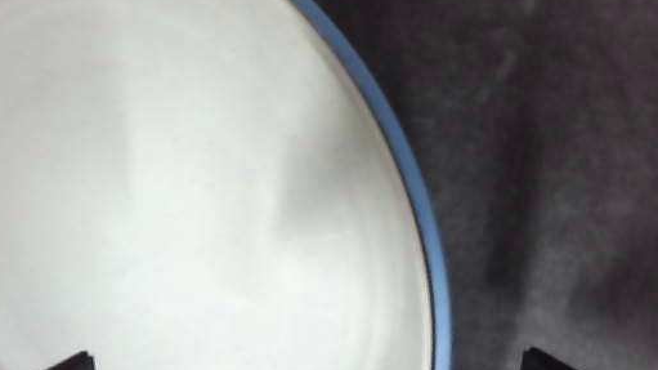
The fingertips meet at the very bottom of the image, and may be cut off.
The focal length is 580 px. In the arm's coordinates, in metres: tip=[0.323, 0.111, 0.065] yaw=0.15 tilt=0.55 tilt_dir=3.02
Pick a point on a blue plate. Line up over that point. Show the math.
Blue plate: pixel (441, 321)
Spot straight below the gripper: (374, 318)
Gap right in the picture: about 0.023 m
Gap up in the picture: about 0.011 m
Picture right, in the arm's axes = (cos(yaw), sin(yaw)) = (cos(0.15), sin(0.15)) = (0.989, 0.149)
Picture up, in the arm's axes = (-sin(yaw), cos(yaw)) = (-0.149, 0.989)
Move = gap right * picture right + gap up * picture up = 0.023 * (0.989, 0.149) + 0.011 * (-0.149, 0.989) = (0.021, 0.014) m
Target = tip + move = (0.323, 0.111) + (0.021, 0.014) = (0.344, 0.125) m
Distance to move = sqrt(0.021^2 + 0.014^2) = 0.025 m
Lined up before the move (within 0.02 m)? 0.025 >= 0.02, so no
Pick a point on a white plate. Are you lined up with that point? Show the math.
White plate: pixel (144, 218)
Spot straight below the gripper: (374, 318)
Gap right in the picture: about -0.078 m
Gap up in the picture: about 0.018 m
Picture right, in the arm's axes = (cos(yaw), sin(yaw)) = (cos(0.15), sin(0.15)) = (0.989, 0.149)
Picture up, in the arm's axes = (-sin(yaw), cos(yaw)) = (-0.149, 0.989)
Move = gap right * picture right + gap up * picture up = -0.078 * (0.989, 0.149) + 0.018 * (-0.149, 0.989) = (-0.080, 0.006) m
Target = tip + move = (0.323, 0.111) + (-0.080, 0.006) = (0.243, 0.117) m
Distance to move = sqrt((-0.080)^2 + 0.006^2) = 0.080 m
Lined up (within 0.02 m)? 0.080 >= 0.02, so no
